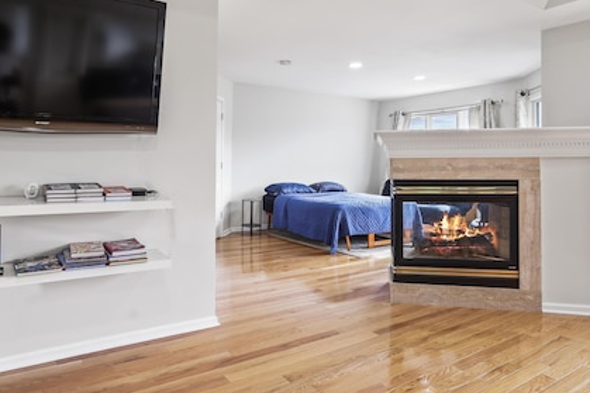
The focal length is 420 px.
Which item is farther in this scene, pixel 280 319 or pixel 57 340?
pixel 280 319

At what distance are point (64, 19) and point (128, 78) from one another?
1.36 feet

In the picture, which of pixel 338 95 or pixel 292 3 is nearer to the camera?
pixel 292 3

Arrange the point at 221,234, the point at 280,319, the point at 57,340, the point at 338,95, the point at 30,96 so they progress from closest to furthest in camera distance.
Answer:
the point at 30,96 → the point at 57,340 → the point at 280,319 → the point at 221,234 → the point at 338,95

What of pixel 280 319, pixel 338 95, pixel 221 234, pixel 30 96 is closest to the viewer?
pixel 30 96

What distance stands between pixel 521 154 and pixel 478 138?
1.12 feet

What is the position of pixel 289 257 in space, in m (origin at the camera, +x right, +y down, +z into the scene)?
(-0.08, 0.67, 4.79)

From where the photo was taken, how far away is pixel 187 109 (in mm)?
2588

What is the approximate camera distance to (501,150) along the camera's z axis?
3.08 meters

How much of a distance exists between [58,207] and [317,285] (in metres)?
2.31

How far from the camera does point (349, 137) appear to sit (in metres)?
7.77

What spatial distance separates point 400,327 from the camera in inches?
111

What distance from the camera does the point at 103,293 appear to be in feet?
7.92

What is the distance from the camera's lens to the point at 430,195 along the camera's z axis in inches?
127

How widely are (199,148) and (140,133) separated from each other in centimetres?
41

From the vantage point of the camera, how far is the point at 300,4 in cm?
321

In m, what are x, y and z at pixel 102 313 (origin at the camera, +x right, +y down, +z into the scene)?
(-1.11, 0.66, 2.42)

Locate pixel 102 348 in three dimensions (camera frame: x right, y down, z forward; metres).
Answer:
(-1.10, 0.85, 2.40)

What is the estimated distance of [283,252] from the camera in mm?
5003

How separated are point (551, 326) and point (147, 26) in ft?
10.3

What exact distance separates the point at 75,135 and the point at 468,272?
283cm

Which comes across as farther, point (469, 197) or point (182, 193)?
point (469, 197)

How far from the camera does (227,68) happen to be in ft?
17.5
